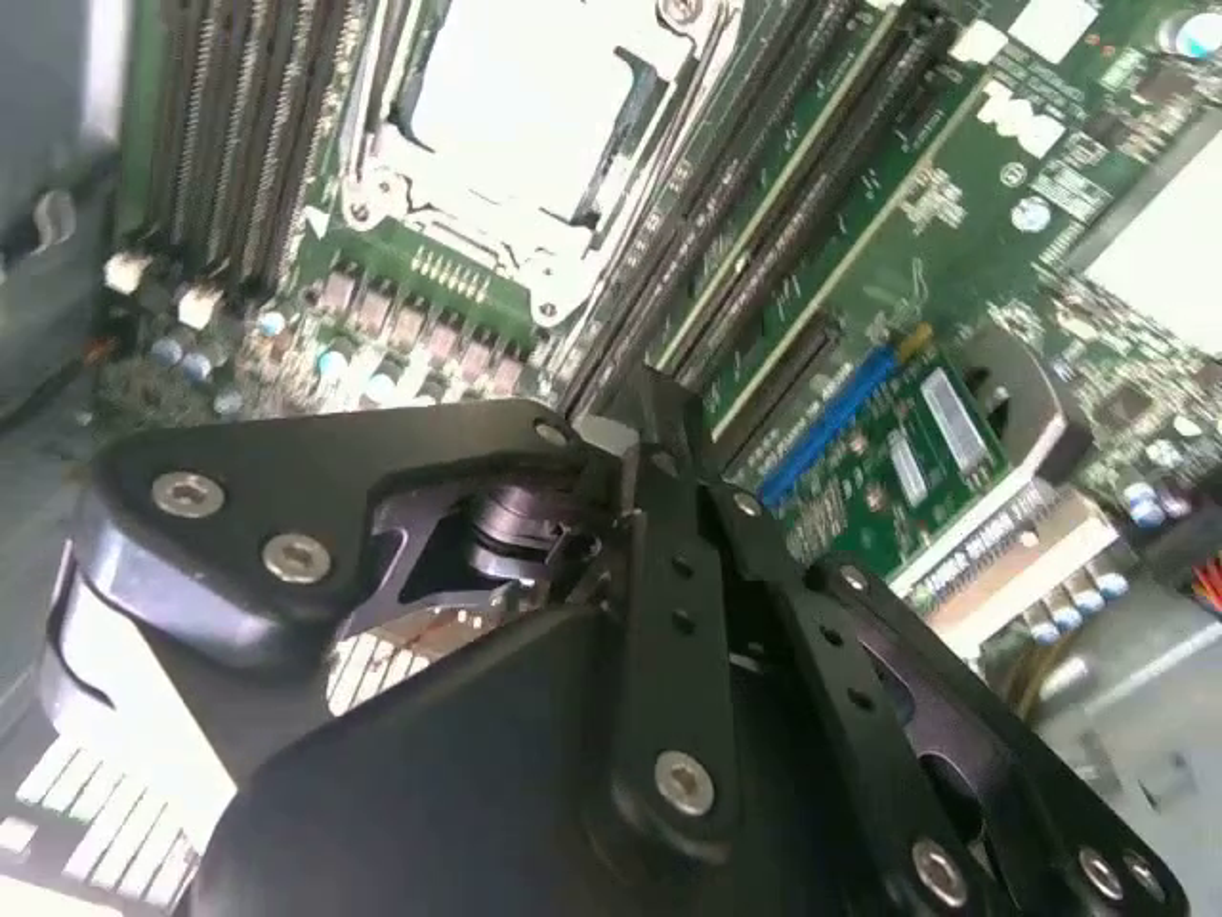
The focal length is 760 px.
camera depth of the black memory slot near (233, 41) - 7.0 in
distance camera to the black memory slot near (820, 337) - 8.0 in
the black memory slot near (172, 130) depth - 7.5 in
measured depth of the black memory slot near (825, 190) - 7.2 in
